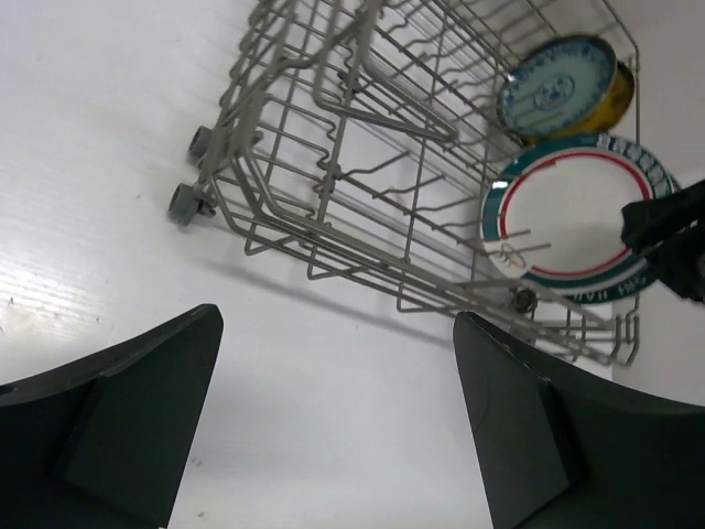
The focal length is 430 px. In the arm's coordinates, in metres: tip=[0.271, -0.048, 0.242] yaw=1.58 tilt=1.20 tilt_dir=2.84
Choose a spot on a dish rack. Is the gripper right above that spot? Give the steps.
Dish rack: at (356, 148)
Spot straight below the gripper: (157, 338)
Error right in the image ≈ 0.177 m
Error up in the image ≈ 0.206 m
Image right, in the arm's axes = (cos(yaw), sin(yaw)) = (cos(1.58), sin(1.58)) = (-0.009, 1.000)
Image up, in the arm's axes = (-sin(yaw), cos(yaw)) = (-1.000, -0.009)
Move = error right · image right + error up · image up = 0.177 · (-0.009, 1.000) + 0.206 · (-1.000, -0.009) = (-0.208, 0.175) m
Goal = tip + move = (0.271, -0.048) + (-0.208, 0.175) = (0.063, 0.127) m
Length of the move = √((-0.208)² + 0.175²) = 0.272 m
Lined up (within 0.02 m)? 0.272 ≥ 0.02, so no
